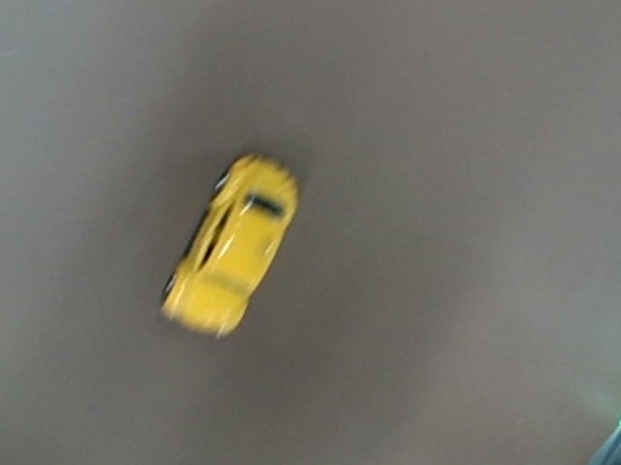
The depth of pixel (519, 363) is 0.560 meters.
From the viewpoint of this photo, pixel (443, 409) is 0.550 meters away.
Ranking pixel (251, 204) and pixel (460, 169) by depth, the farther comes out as pixel (460, 169).
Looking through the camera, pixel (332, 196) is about 0.476 meters away.
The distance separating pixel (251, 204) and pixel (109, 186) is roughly 0.084 meters.
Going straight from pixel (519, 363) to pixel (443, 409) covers 0.067 meters.
